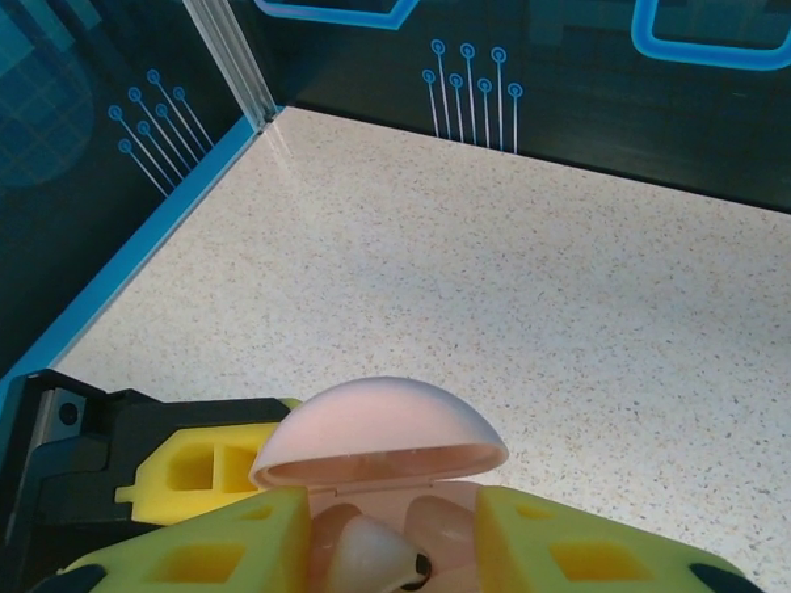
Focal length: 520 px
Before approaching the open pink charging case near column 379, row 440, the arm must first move 0.2 cm left and 1.5 cm up.
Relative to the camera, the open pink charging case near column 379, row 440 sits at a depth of 8.7 cm.
